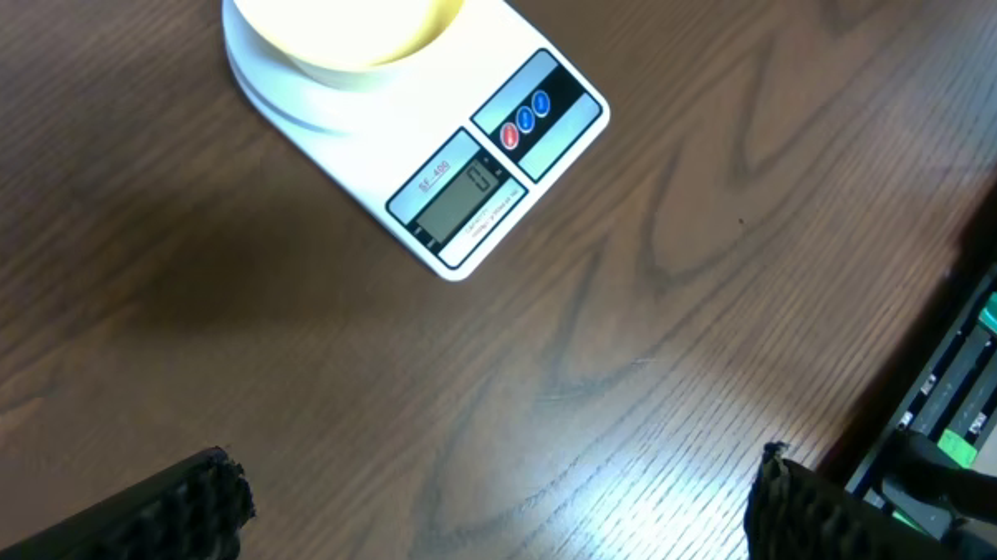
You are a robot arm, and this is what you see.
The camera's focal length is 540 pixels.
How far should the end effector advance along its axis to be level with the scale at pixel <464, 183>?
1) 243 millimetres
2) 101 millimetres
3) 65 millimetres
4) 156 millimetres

1

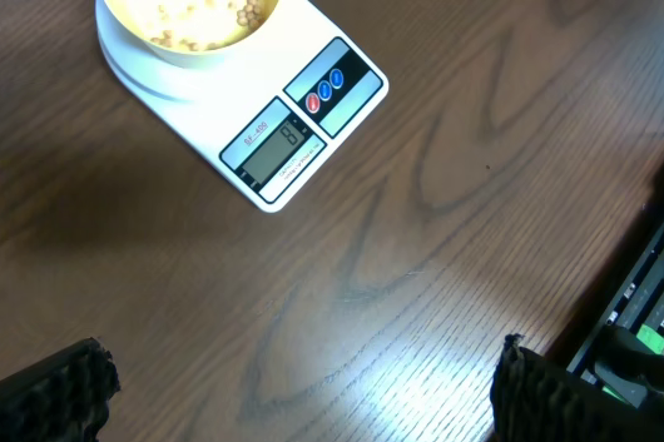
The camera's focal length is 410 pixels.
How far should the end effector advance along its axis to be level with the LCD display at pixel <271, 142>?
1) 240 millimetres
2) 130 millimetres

1

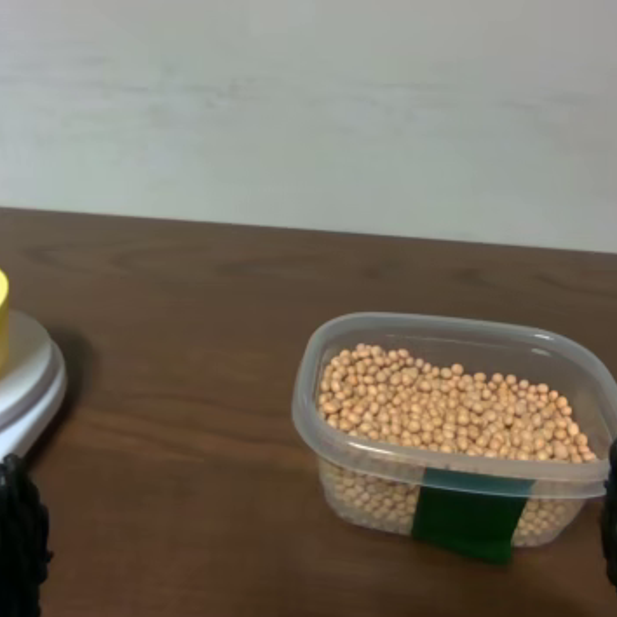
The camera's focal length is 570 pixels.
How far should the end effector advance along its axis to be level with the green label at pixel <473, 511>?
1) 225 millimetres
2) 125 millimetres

2

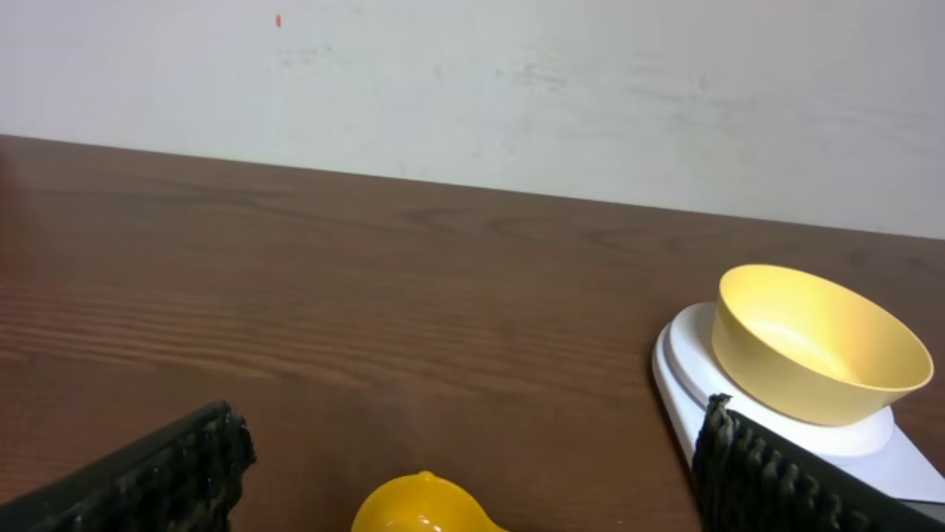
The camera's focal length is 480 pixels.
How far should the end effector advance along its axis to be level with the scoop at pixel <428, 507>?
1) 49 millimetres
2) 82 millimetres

2

